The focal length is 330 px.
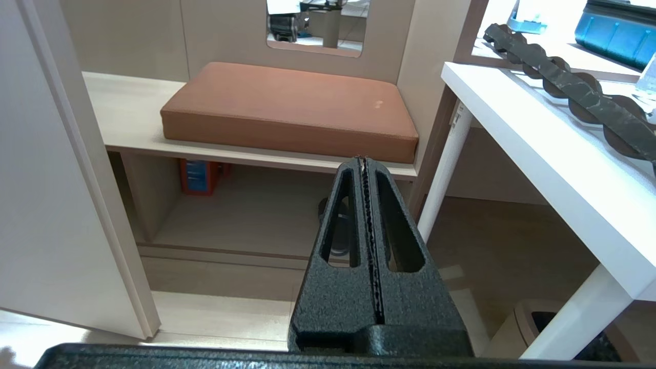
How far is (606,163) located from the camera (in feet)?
1.252

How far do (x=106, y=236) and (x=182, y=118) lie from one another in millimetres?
344

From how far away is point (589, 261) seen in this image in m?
1.272

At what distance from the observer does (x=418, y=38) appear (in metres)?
0.969

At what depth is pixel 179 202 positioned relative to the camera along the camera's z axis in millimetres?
1204

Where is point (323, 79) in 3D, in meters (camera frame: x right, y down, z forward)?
(-0.020, -0.375, 1.144)

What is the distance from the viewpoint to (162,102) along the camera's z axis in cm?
105.2

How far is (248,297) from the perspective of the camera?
1.005 m

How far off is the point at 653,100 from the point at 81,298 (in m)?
1.203

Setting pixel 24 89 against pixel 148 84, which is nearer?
pixel 24 89

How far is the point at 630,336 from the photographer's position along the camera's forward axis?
1.015 meters

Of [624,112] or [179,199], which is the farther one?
[179,199]

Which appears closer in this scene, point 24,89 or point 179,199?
point 24,89

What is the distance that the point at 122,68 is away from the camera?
1.194 metres

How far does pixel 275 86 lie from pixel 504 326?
91.0 cm

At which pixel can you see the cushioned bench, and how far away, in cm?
(289, 108), 91.2 cm

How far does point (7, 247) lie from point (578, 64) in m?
1.322

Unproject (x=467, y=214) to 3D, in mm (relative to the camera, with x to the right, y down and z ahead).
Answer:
(609, 121, 1437)
